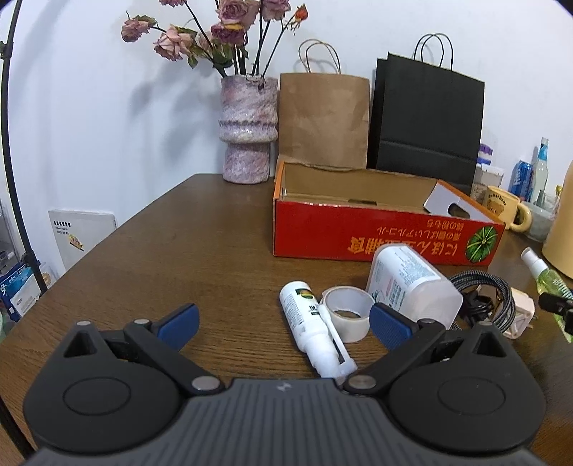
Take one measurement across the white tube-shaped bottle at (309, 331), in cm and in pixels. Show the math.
Real size: about 2.5 cm
Edges: (294, 338), (326, 325)
Size in pixels = sqrt((326 - 294)^2 + (338 - 325)^2) = 35 px
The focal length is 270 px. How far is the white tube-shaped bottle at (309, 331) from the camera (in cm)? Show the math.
Depth = focal length * real size / size in pixels = 270 * 2.5 / 35 = 19.3 cm
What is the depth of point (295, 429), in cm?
4.4
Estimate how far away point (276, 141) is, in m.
0.62
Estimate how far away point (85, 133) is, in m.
0.66
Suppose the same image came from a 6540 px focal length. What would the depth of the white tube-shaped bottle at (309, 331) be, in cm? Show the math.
Depth = focal length * real size / size in pixels = 6540 * 2.5 / 35 = 467.1 cm
